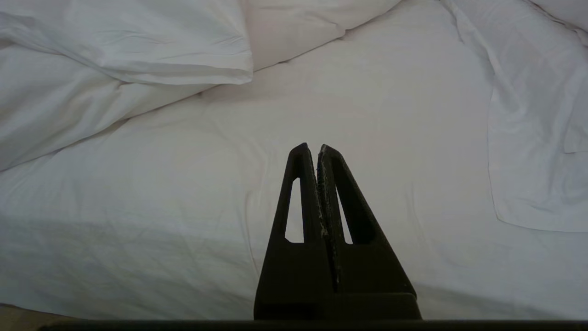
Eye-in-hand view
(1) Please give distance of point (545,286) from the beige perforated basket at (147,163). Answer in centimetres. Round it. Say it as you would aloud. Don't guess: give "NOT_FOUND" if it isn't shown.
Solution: NOT_FOUND
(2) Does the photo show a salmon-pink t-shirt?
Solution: no
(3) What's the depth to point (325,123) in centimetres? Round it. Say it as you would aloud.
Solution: forty-three centimetres
